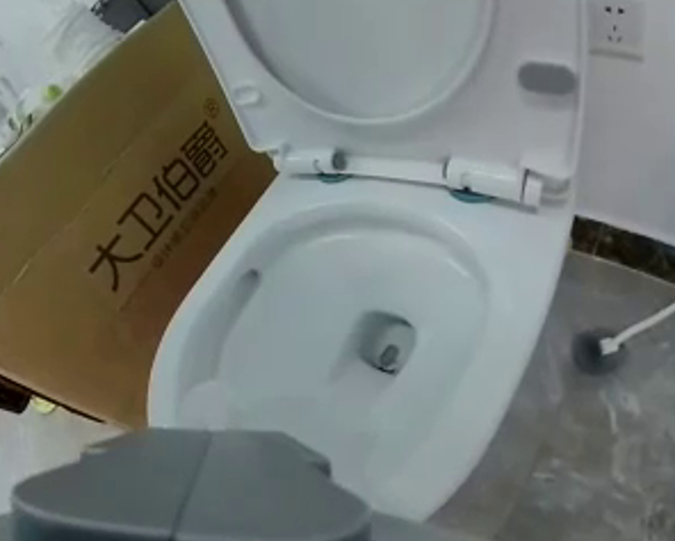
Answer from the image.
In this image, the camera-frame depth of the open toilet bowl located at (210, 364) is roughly 39.8 centimeters.
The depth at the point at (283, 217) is 44.8 centimeters.
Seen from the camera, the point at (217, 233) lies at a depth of 65.2 centimeters.
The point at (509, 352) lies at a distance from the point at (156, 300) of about 53.6 centimeters.
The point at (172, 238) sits 56.4 centimeters from the camera.
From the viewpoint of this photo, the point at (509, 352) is 27.3 centimeters away.
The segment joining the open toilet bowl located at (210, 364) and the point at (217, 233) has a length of 32.8 centimeters.
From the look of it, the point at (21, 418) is 85.5 centimeters from the camera.
